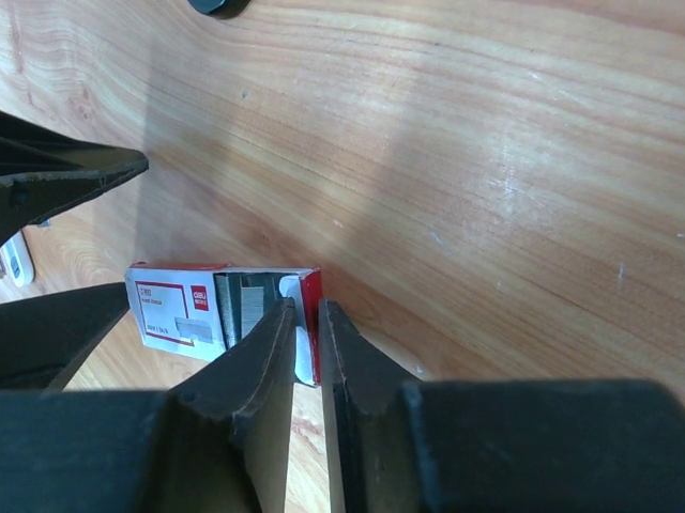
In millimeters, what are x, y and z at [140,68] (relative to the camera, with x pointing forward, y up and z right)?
(191, 81, -87)

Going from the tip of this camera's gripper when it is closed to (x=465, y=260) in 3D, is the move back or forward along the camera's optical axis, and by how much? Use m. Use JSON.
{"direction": "back", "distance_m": 0.028}

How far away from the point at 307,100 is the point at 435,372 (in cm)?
8.9

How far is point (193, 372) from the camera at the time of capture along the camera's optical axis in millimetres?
217

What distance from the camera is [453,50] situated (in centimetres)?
11.0

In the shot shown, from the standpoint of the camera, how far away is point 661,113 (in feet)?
0.295

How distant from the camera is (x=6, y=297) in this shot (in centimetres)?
39.2

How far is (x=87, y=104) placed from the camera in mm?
226

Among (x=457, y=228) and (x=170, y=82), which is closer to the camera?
(x=457, y=228)

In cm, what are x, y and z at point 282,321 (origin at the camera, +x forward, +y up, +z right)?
(11.8, -1.7, -1.6)

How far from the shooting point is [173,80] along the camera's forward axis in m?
0.178

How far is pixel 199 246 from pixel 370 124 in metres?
0.098

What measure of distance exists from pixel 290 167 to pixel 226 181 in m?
0.034

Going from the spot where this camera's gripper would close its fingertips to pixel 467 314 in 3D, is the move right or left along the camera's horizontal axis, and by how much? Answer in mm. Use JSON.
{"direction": "right", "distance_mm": 49}

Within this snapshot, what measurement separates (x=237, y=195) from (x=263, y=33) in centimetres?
5.6

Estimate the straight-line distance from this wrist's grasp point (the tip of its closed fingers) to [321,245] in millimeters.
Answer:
23

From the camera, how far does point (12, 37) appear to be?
0.269m

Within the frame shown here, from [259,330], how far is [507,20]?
0.090 metres

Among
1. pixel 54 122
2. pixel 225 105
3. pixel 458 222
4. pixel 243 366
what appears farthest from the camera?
pixel 54 122

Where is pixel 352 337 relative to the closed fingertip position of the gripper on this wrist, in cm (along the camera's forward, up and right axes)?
(-4.3, -0.1, 1.9)

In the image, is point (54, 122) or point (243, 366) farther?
point (54, 122)

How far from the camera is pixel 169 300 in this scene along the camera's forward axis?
0.623 feet

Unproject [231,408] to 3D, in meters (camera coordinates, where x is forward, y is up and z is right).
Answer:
(0.064, -0.022, -0.016)

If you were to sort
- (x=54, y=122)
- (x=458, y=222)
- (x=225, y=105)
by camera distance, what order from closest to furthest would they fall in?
1. (x=458, y=222)
2. (x=225, y=105)
3. (x=54, y=122)

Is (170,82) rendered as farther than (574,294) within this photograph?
Yes

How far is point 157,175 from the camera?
200 mm

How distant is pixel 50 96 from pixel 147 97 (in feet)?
0.348
